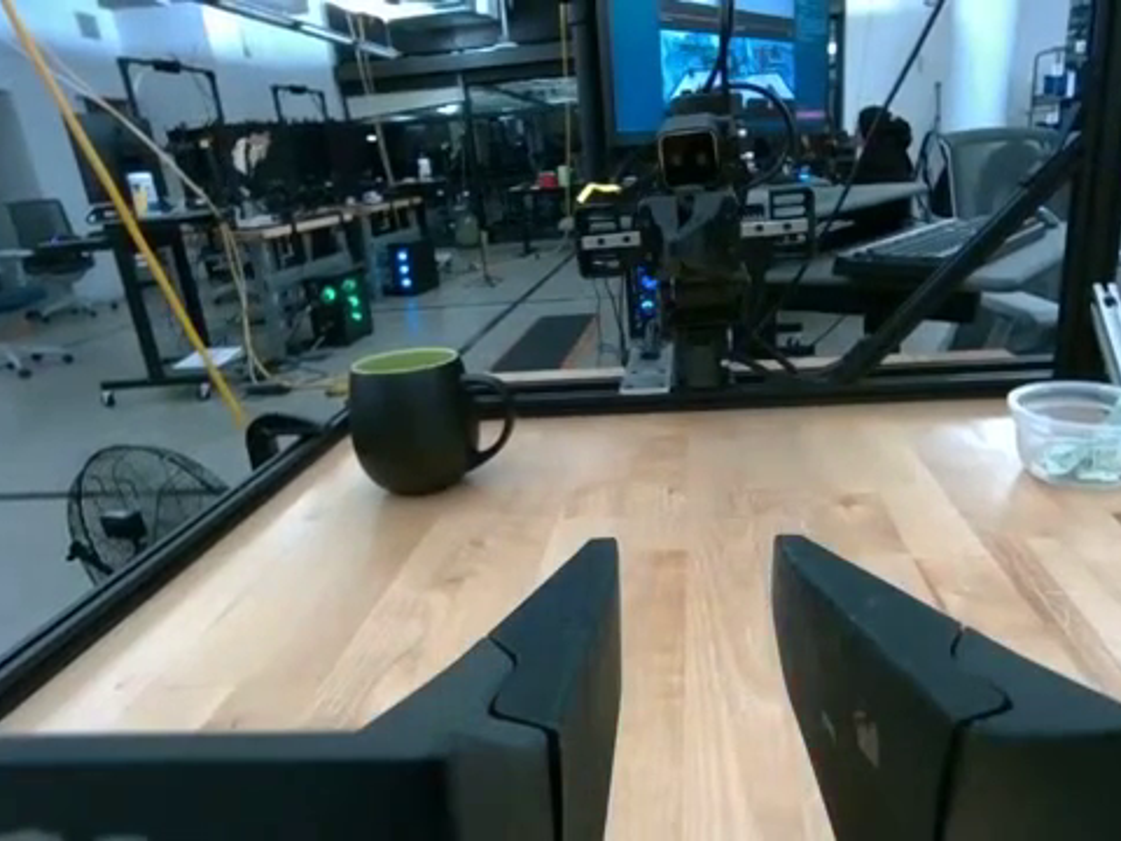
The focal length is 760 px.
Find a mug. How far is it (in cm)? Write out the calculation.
Location: (416, 419)
Endpoints: (422, 346), (440, 490)
Apparent size = √((440 - 422)² + (490 - 346)²) = 145 px
Physical size ≈ 12.0 cm
Depth = focal length × physical size / apparent size = 760 × 12.0 / 145 = 62.9 cm
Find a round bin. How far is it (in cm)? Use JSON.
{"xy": [1089, 438], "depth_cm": 53.0}
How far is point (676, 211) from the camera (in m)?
0.543
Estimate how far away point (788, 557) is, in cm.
9.9
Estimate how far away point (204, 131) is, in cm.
352.8
